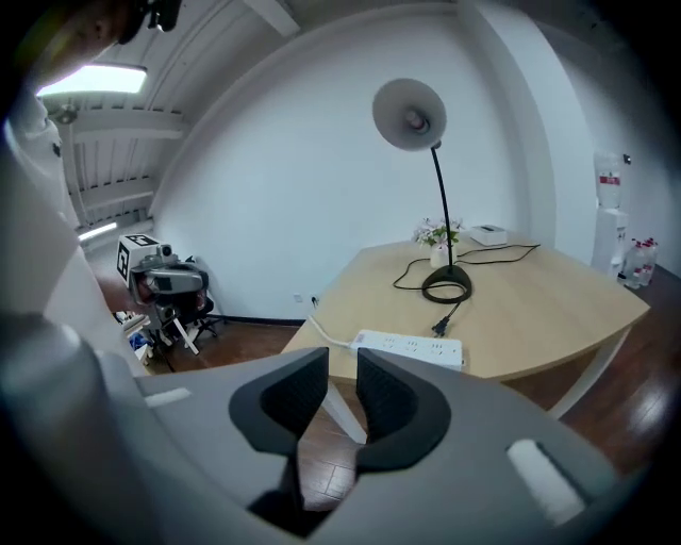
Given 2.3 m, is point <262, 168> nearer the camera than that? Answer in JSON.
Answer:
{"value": true}
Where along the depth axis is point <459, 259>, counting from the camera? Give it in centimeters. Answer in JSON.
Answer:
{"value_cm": 55.4}
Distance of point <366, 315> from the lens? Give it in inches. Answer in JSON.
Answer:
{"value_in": 16.6}
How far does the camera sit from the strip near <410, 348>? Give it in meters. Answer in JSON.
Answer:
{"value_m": 0.249}
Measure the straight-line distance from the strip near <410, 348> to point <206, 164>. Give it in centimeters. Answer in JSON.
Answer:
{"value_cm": 237.2}
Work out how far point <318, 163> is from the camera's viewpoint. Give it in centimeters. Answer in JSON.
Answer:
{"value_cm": 101.2}
